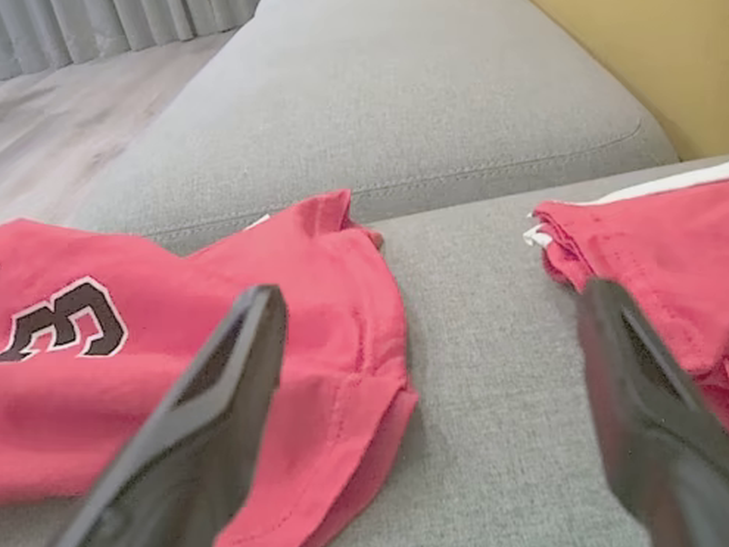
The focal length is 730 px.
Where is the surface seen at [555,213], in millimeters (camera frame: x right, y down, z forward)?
(82, -26, 305)

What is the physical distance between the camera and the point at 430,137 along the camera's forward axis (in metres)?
0.618

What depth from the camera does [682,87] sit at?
2.109 ft

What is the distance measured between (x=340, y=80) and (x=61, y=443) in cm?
59.3

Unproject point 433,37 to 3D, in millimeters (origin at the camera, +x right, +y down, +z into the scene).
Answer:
(86, -291, 882)

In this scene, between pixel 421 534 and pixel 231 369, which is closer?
pixel 231 369

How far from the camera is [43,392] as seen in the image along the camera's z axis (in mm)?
264

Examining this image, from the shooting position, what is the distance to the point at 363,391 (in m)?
0.254

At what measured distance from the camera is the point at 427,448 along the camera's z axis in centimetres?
24.9

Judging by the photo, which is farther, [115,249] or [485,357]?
[115,249]

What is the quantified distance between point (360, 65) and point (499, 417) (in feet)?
2.085

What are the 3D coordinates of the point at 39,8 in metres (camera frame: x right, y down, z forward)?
(-1.565, -1.282, 3.568)

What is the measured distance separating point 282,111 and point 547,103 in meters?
0.262

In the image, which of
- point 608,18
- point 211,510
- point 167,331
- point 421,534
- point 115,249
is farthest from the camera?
point 608,18

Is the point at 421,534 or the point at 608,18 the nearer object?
the point at 421,534

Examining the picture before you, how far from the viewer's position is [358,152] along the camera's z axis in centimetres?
62.4

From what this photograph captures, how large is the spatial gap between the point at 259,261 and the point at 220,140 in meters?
0.360

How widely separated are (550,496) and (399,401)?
6.0 cm

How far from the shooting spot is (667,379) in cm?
8.8

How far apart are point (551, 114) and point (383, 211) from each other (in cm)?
17.3

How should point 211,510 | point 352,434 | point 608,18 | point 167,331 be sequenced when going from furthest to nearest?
point 608,18 > point 167,331 > point 352,434 > point 211,510

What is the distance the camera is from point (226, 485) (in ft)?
0.278

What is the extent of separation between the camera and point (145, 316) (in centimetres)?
33.1
